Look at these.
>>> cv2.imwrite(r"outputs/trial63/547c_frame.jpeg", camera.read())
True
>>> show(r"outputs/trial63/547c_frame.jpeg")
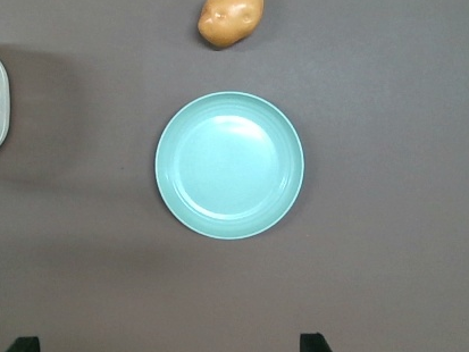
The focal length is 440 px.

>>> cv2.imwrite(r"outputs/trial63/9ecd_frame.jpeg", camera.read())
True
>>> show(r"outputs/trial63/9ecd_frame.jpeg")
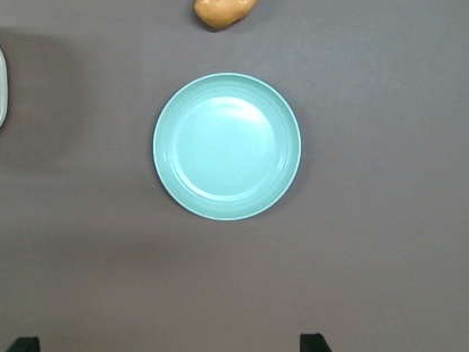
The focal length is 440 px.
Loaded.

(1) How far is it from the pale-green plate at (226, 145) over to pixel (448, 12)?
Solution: approx. 0.343 m
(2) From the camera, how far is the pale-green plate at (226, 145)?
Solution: approx. 0.603 m
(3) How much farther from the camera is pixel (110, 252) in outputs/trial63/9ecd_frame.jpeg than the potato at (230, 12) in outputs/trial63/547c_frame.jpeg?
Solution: 0.086 m
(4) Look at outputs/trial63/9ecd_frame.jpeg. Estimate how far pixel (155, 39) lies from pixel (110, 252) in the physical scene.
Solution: approx. 0.306 m
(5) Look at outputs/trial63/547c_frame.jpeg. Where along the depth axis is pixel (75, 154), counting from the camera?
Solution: approx. 0.595 m
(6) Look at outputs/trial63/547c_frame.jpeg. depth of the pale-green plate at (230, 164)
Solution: approx. 0.599 m
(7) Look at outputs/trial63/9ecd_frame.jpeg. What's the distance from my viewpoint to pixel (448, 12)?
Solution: approx. 0.601 m
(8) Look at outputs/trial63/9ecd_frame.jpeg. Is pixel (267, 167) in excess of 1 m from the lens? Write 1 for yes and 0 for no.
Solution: 0
